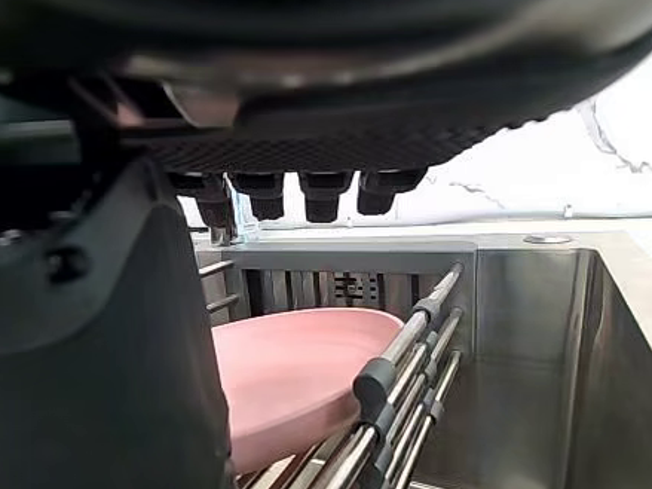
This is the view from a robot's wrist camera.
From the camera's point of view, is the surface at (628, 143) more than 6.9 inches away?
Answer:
yes
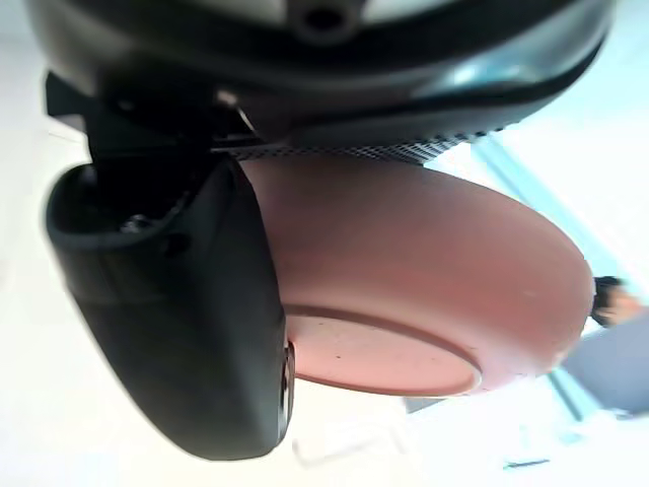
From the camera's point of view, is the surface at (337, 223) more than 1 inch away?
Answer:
yes
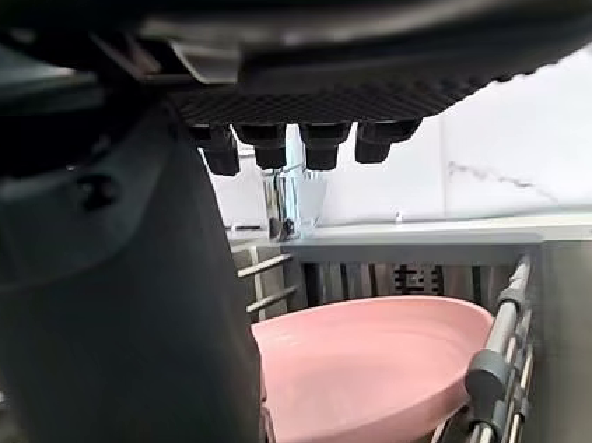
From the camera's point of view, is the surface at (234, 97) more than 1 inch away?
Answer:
yes
